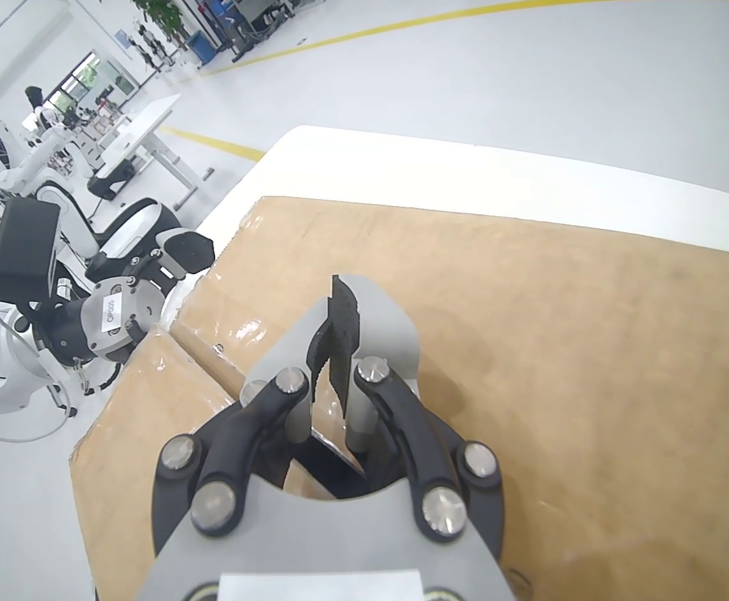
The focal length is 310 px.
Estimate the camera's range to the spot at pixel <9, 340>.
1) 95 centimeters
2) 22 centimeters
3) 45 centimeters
2

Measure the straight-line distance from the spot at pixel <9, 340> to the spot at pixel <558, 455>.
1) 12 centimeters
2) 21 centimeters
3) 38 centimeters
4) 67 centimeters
3

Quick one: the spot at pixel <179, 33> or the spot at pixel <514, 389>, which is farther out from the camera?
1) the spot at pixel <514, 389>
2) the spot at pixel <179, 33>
2

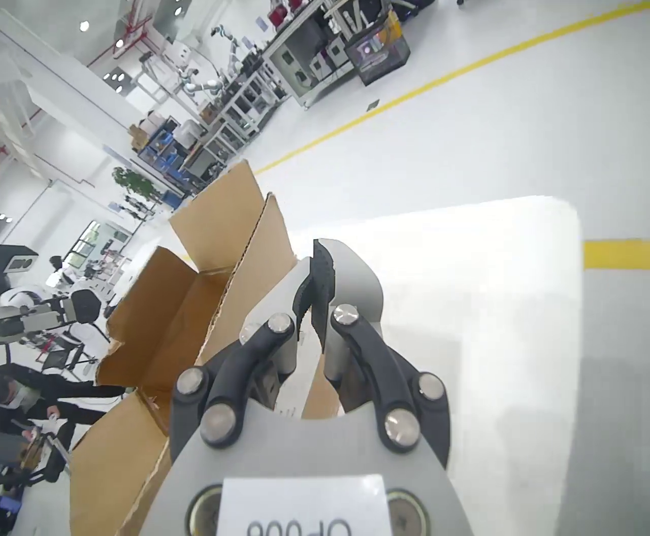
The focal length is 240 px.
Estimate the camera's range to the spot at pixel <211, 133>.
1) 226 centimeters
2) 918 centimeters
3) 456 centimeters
3

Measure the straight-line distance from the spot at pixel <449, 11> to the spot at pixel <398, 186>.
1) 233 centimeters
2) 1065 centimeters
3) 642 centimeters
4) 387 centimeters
1

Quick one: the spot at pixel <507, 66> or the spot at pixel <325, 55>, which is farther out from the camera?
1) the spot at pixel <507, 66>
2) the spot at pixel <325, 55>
2

